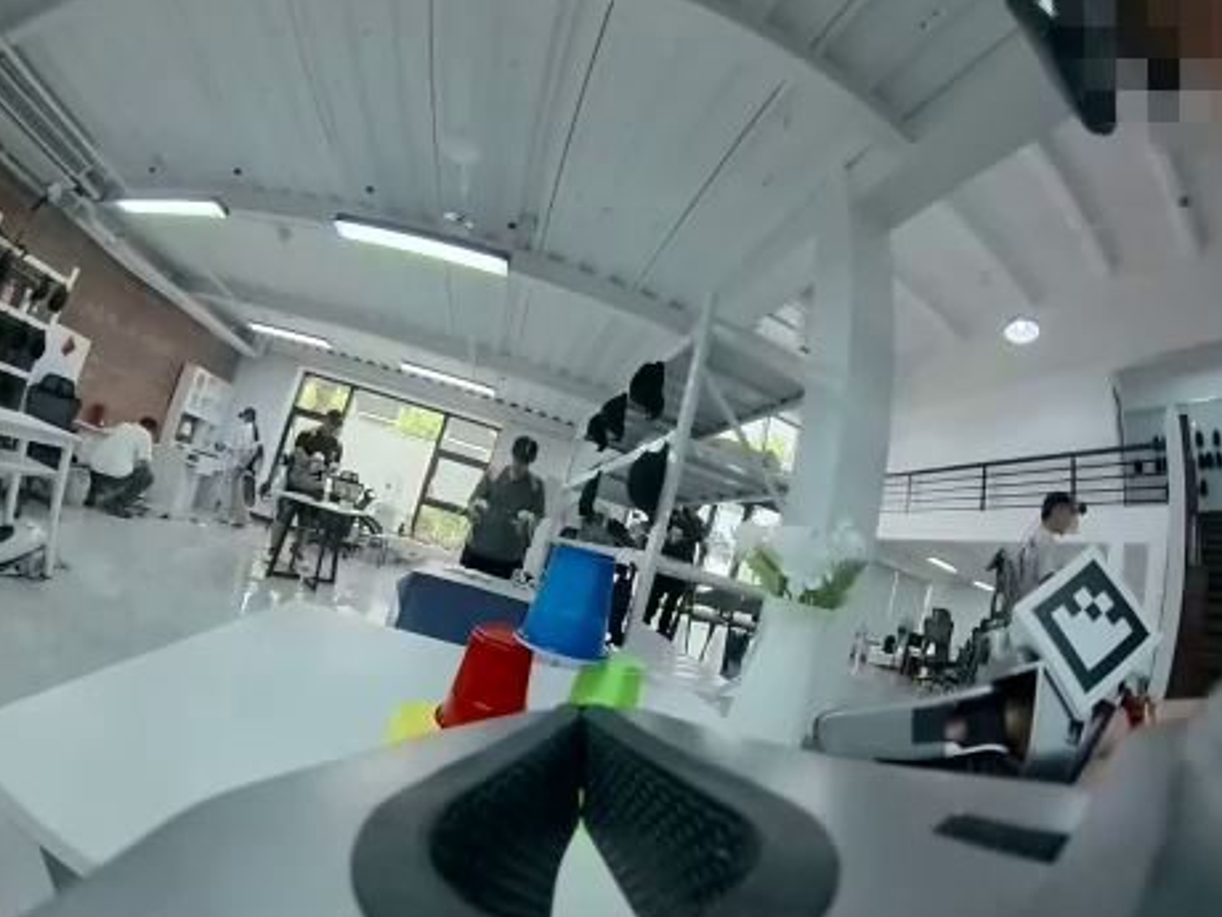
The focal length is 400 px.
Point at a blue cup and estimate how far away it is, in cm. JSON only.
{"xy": [567, 615], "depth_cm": 26.9}
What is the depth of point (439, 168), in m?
1.917
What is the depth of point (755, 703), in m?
0.384
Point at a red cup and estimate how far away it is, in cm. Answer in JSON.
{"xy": [492, 687], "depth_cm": 26.7}
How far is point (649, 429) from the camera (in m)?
2.263
